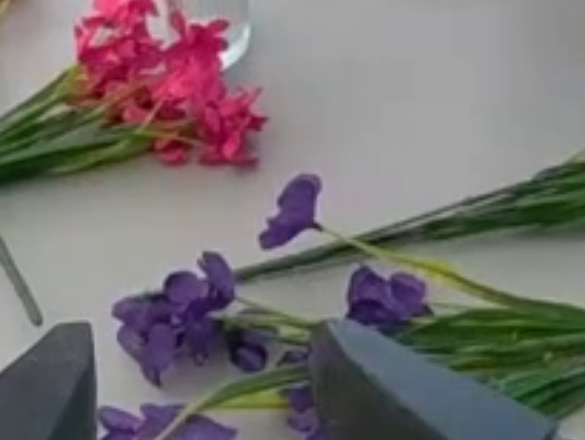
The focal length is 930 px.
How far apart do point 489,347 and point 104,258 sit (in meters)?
0.168

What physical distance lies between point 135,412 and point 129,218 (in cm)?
11.4

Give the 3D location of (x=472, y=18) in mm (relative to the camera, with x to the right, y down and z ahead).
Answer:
(100, -116, 562)

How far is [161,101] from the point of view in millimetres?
462

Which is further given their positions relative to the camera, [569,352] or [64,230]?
[64,230]

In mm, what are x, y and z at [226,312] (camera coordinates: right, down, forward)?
(-28, 38, 383)

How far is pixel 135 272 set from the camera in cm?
41.0

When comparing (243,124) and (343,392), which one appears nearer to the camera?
(343,392)

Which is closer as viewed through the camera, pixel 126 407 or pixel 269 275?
pixel 126 407

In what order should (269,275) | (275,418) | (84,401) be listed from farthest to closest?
(269,275), (275,418), (84,401)

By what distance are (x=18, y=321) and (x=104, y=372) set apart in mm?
50

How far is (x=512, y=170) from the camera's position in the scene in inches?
18.19

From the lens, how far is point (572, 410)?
360 millimetres

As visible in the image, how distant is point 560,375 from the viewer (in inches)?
14.33

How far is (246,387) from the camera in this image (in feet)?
1.126

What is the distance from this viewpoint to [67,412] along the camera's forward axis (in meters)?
0.080

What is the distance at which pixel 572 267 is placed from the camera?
0.415m

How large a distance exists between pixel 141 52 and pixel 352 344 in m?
0.402

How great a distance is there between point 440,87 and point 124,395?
25.1cm

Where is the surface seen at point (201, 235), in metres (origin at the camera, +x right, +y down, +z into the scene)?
(-0.043, 0.007, 0.428)

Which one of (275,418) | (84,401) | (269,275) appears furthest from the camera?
(269,275)

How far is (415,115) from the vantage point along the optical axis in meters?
0.493
